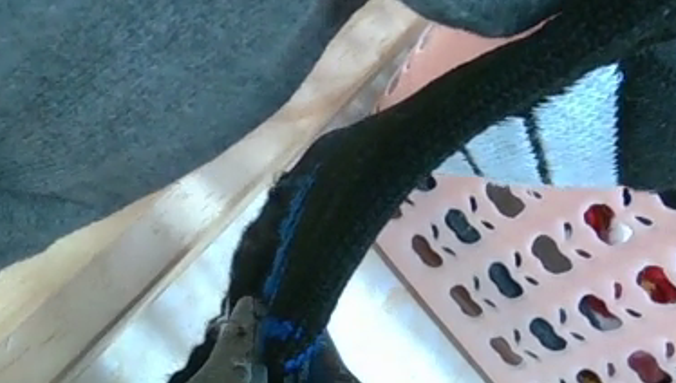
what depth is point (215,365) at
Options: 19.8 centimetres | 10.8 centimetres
10.8 centimetres
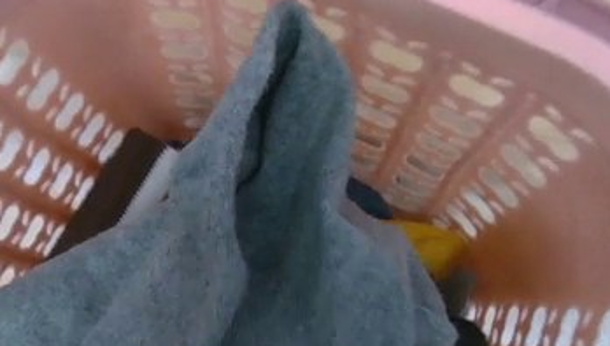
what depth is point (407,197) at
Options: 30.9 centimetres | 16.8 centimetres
30.9 centimetres
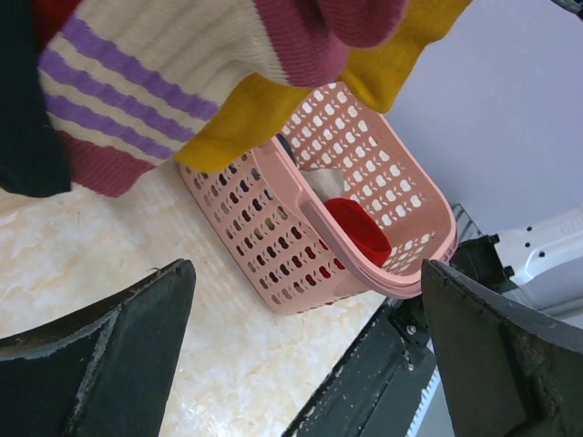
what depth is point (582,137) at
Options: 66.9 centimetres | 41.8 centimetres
66.9 centimetres
